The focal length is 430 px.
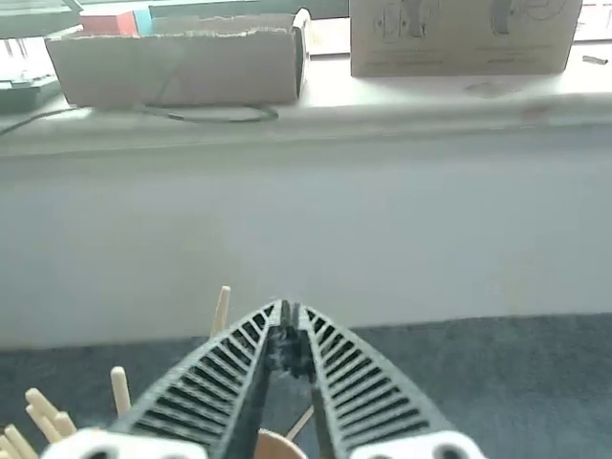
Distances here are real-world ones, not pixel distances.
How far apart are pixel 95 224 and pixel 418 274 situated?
1.076 feet

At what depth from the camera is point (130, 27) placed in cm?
36.5

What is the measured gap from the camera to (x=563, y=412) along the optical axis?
396mm

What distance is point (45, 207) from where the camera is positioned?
404 mm

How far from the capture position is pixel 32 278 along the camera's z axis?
0.45 m

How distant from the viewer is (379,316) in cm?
49.1

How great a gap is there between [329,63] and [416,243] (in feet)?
0.69

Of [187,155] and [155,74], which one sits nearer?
[155,74]

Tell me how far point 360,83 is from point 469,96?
0.09 m

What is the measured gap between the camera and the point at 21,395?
1.500ft

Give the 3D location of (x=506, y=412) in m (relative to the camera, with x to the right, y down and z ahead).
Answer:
(0.174, 0.168, 0.400)

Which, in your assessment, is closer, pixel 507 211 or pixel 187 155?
pixel 187 155

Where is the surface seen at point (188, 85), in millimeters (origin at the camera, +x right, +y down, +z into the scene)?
(-97, -110, 328)

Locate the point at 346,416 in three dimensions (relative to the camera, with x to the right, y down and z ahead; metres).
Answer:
(0.006, 0.037, 0.086)

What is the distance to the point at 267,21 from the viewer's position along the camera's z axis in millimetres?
412

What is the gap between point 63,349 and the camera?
512 millimetres

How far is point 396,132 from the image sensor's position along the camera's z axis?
352mm

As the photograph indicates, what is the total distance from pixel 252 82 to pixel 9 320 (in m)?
0.40

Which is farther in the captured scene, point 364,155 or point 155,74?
point 364,155

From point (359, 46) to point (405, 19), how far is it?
45 millimetres

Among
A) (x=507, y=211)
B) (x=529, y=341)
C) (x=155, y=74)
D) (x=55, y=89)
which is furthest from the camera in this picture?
(x=529, y=341)

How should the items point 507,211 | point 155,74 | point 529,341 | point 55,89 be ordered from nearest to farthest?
1. point 155,74
2. point 55,89
3. point 507,211
4. point 529,341

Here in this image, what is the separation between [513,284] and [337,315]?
195 mm
